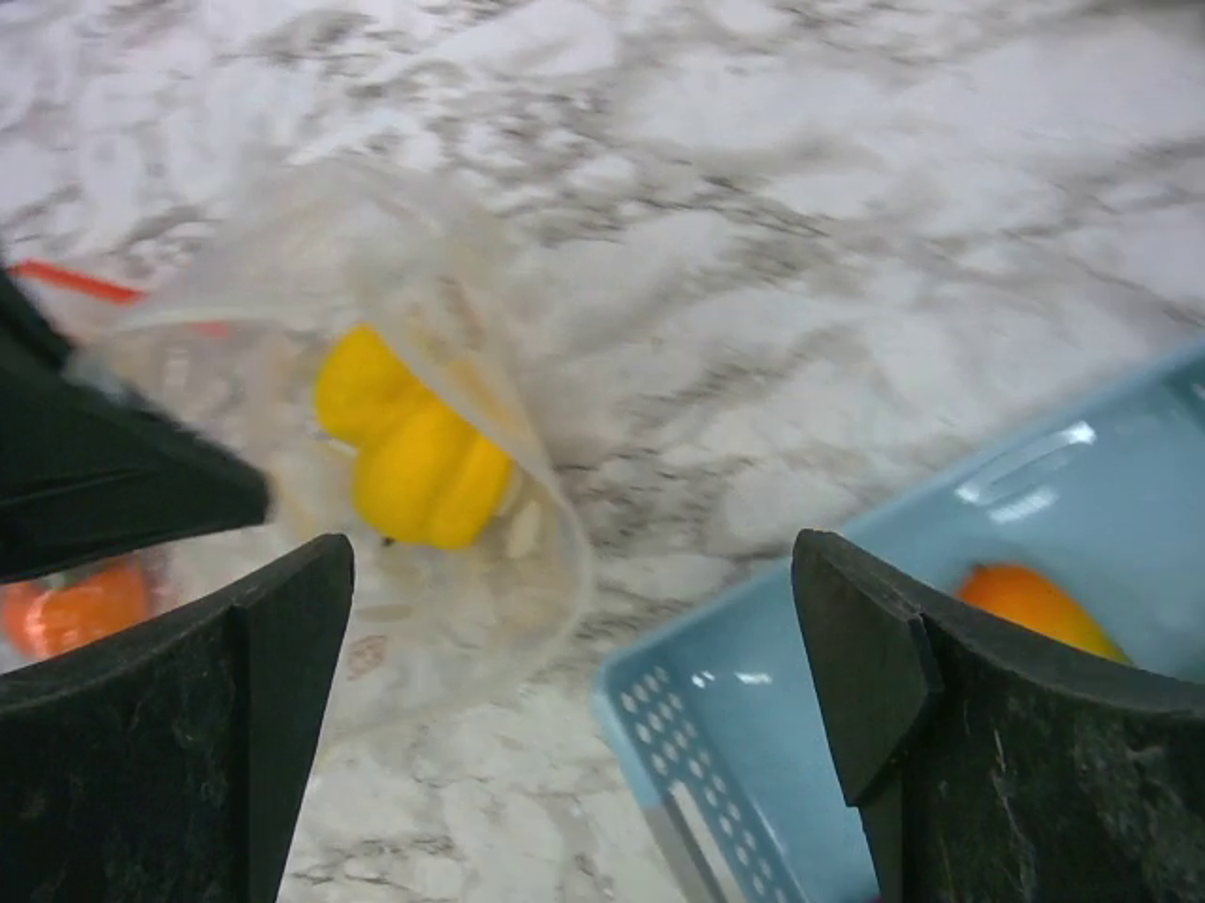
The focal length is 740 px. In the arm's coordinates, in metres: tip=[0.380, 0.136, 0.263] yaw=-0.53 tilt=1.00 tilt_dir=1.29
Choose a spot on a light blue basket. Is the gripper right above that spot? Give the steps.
Light blue basket: pixel (1089, 499)
Going straight down, the gripper lands at: (757, 523)
Gap right in the picture ≈ 0.151 m
Gap up in the picture ≈ 0.012 m
Picture right, in the arm's axes = (cos(yaw), sin(yaw)) = (cos(-0.53), sin(-0.53)) = (0.863, -0.506)
Picture up, in the arm's axes = (-sin(yaw), cos(yaw)) = (0.506, 0.863)
Move = gap right × picture right + gap up × picture up = 0.151 × (0.863, -0.506) + 0.012 × (0.506, 0.863) = (0.136, -0.066) m
Goal = tip + move = (0.380, 0.136) + (0.136, -0.066) = (0.516, 0.070) m
Length of the move = √(0.136² + (-0.066)²) = 0.151 m
Lined up (within 0.02 m)? 0.151 ≥ 0.02, so no
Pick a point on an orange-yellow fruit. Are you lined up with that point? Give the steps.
Orange-yellow fruit: pixel (1013, 593)
Going straight down, the gripper lands at: (757, 523)
Gap right in the picture ≈ 0.113 m
Gap up in the picture ≈ -0.028 m
Picture right, in the arm's axes = (cos(yaw), sin(yaw)) = (cos(-0.53), sin(-0.53)) = (0.863, -0.506)
Picture up, in the arm's axes = (-sin(yaw), cos(yaw)) = (0.506, 0.863)
Move = gap right × picture right + gap up × picture up = 0.113 × (0.863, -0.506) + (-0.028) × (0.506, 0.863) = (0.083, -0.081) m
Goal = tip + move = (0.380, 0.136) + (0.083, -0.081) = (0.463, 0.055) m
Length of the move = √(0.083² + (-0.081)²) = 0.116 m
Lined up (within 0.02 m)? 0.116 ≥ 0.02, so no
